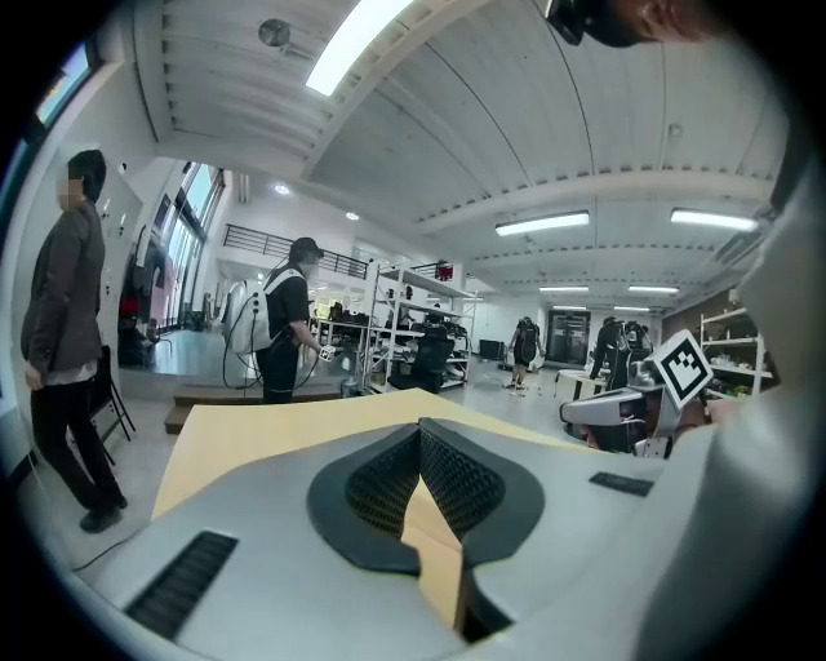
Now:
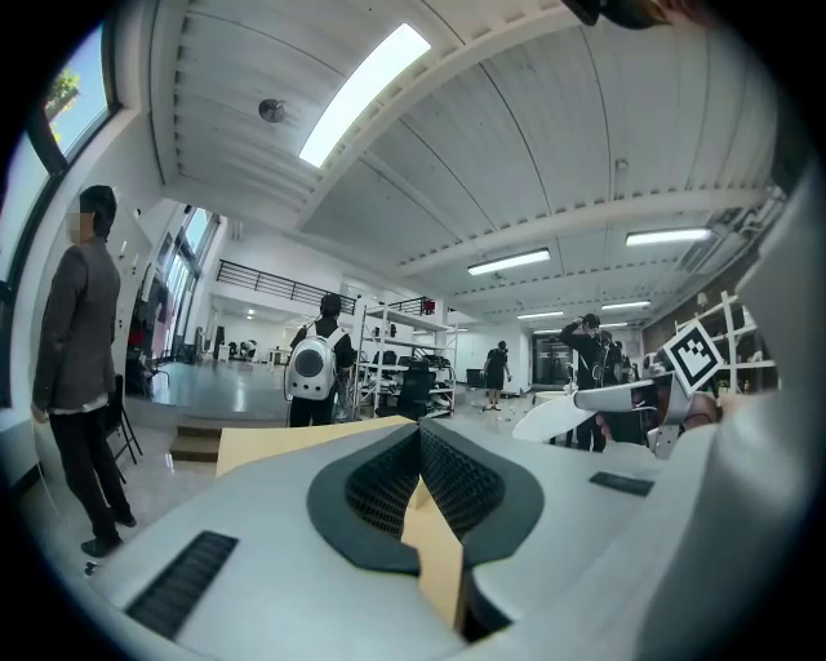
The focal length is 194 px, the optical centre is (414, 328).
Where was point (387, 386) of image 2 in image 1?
[401, 353]
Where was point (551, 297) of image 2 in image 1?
[577, 271]
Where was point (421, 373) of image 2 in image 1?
[437, 341]
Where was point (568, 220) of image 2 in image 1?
[612, 183]
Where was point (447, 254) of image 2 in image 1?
[473, 211]
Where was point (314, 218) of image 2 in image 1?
[322, 164]
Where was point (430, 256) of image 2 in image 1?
[453, 212]
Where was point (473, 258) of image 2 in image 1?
[502, 216]
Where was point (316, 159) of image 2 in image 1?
[323, 86]
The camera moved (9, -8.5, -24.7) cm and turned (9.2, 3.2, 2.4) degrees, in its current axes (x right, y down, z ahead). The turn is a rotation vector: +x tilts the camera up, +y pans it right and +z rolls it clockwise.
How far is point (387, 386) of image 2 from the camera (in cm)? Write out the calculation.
Match in image 1: (401, 353)
Lens distortion: small
Without the rotation = (401, 353) rotated by (-9.2, -3.2, -2.4) degrees = (391, 387)
Disparity in x = 391 - 387 = 4 px, too small to triangulate
Estimated depth ~ 272.1 cm
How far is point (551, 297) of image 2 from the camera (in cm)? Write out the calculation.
Match in image 1: (577, 271)
Lens distortion: too large to triangulate
Estimated depth ~ 437.4 cm
